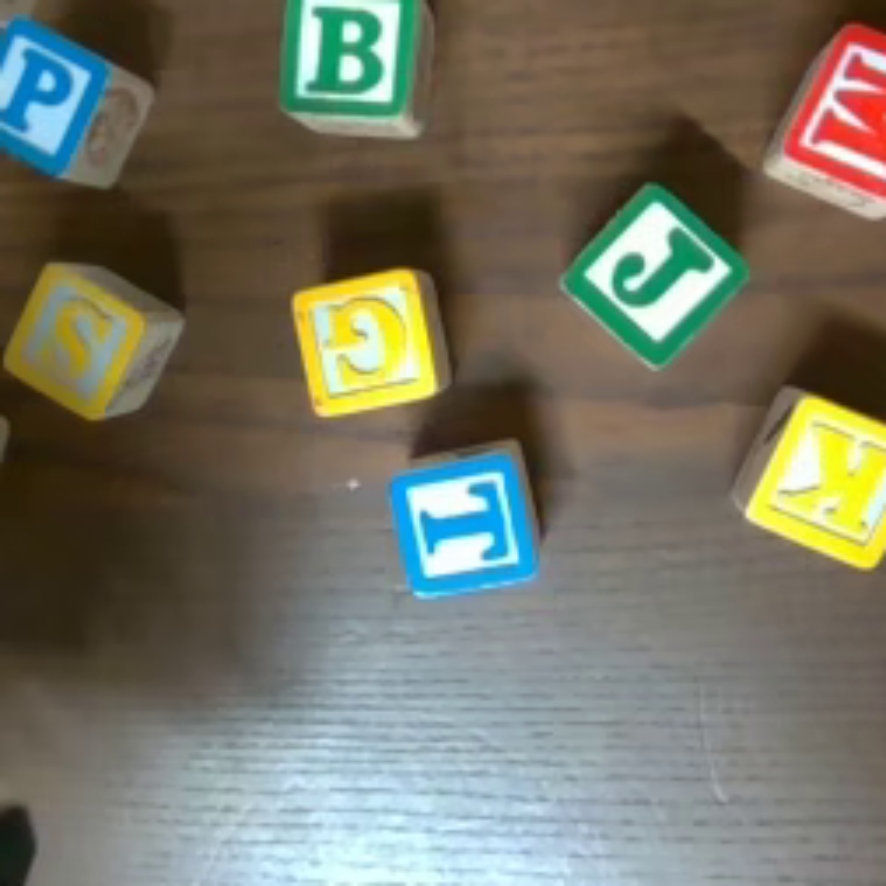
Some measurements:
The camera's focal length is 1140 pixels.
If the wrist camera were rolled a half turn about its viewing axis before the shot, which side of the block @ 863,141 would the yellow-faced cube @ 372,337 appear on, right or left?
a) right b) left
a)

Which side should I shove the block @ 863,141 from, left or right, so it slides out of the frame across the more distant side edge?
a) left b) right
b)

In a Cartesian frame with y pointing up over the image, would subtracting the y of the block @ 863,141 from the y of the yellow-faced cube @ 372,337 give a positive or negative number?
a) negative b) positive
a)

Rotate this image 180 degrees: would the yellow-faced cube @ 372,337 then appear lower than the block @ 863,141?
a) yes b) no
b)

